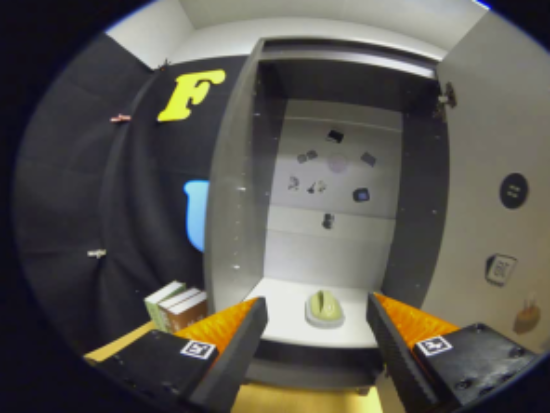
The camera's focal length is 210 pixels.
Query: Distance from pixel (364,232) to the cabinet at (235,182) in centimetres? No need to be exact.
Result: 37cm
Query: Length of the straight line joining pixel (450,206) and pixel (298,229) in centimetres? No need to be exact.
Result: 39cm
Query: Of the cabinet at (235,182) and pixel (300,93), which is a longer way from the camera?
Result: pixel (300,93)
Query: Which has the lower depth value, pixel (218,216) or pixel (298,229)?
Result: pixel (218,216)
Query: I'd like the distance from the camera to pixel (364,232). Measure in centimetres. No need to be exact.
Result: 52cm
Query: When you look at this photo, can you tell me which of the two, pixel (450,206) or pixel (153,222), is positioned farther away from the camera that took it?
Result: pixel (153,222)
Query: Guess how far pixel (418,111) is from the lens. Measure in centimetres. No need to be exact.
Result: 37cm
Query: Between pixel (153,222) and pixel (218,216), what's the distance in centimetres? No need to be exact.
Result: 54cm
